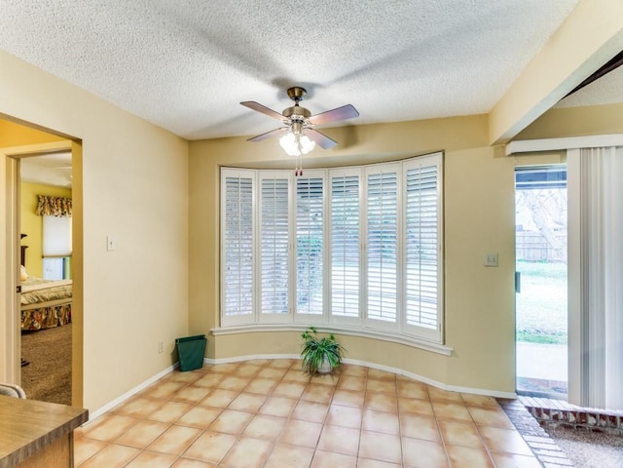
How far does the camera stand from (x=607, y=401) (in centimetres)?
246

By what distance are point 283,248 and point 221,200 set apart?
0.91 metres

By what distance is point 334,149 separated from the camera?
318 centimetres

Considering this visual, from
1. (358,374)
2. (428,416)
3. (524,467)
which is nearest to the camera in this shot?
(524,467)

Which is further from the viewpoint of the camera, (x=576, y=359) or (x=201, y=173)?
(x=201, y=173)

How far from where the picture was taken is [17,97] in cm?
195

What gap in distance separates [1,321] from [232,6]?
317cm

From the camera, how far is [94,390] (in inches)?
95.7

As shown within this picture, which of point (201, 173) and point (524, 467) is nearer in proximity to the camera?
point (524, 467)

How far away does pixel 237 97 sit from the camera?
248cm

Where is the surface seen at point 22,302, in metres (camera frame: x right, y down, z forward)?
(-4.39, 1.04, 4.66)

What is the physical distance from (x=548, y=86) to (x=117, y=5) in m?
2.41

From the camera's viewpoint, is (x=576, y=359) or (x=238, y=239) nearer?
(x=576, y=359)

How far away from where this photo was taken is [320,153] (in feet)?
10.6

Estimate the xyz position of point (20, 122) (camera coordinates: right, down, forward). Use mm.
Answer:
(-1916, -735, 2020)

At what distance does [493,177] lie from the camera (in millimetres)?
2766

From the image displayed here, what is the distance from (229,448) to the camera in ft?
6.73

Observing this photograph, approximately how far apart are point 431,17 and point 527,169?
184 cm

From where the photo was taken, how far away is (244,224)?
359 centimetres

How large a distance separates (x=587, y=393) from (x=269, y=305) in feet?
9.86

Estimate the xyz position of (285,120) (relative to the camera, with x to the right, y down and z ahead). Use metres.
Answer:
(-0.20, -0.86, 2.33)

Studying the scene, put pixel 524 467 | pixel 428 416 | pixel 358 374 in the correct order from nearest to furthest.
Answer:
pixel 524 467 → pixel 428 416 → pixel 358 374

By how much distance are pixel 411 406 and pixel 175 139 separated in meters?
3.50
